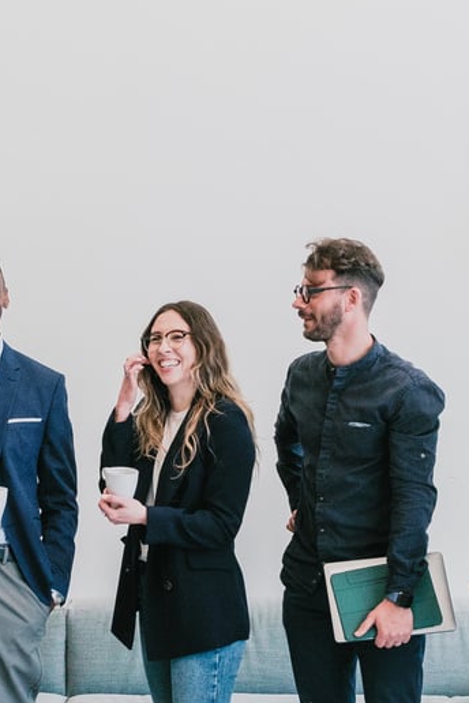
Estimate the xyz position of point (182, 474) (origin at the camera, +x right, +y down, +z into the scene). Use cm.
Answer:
(-13, 30, 296)

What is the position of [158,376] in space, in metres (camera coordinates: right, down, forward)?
(-0.19, 0.06, 3.03)

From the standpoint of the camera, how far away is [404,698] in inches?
116

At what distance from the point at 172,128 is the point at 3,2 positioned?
2.30ft

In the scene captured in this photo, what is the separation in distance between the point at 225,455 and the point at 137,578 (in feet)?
1.32

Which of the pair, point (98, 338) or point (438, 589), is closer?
point (438, 589)

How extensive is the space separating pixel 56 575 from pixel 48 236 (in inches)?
56.5

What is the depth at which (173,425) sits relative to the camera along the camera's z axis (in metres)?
3.02

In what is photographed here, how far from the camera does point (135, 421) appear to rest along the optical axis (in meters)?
3.08

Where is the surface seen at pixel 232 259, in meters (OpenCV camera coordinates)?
(-0.01, -0.31, 4.18)

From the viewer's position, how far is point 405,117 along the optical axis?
4.19 m

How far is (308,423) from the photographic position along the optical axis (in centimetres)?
305

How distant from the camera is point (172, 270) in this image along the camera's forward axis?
13.7ft

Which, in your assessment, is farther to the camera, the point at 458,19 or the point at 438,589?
the point at 458,19

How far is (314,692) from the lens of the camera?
303cm

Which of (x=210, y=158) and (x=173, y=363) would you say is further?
(x=210, y=158)

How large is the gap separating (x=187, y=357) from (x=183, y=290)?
1.24 metres

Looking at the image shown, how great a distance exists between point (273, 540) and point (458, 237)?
3.91 ft

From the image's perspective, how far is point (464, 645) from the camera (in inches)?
154

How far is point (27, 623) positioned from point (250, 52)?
82.6 inches

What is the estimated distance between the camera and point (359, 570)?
2887mm
